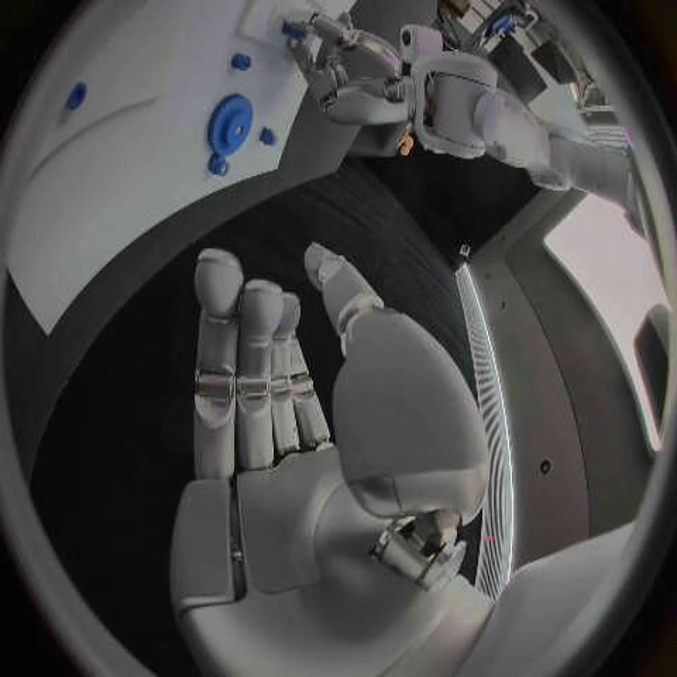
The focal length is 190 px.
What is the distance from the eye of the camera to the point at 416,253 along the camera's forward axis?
181.9 cm

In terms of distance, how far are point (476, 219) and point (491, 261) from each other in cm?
51.9

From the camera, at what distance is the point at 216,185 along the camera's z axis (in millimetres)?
194

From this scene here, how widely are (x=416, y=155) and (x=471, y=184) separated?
2.548 ft

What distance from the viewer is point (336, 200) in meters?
1.35

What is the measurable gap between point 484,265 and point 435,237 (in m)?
0.77

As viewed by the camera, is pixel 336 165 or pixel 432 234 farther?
pixel 432 234

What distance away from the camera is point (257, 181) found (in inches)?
11.18

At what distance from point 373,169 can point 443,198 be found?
1.00 m

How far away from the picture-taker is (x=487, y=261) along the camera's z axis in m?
1.97

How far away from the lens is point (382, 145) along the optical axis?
3.385ft

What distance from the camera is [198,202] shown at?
0.628ft

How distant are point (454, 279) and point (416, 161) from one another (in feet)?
4.60

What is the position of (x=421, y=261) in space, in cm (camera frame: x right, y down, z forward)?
(92.3, -63.9, 179.9)

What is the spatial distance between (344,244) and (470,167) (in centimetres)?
211.9

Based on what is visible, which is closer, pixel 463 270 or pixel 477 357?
pixel 477 357

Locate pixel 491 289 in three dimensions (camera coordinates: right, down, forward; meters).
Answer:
(1.904, -0.462, 1.776)

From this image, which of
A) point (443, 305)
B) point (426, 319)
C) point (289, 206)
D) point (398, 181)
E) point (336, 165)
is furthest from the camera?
point (398, 181)

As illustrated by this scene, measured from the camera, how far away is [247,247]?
2.621 ft

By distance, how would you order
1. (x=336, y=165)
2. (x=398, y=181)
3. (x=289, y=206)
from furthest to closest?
(x=398, y=181) → (x=289, y=206) → (x=336, y=165)

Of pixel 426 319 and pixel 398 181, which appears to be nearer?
pixel 426 319

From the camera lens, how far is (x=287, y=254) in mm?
906

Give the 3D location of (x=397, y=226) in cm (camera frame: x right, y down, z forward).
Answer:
(68.5, -95.0, 182.0)
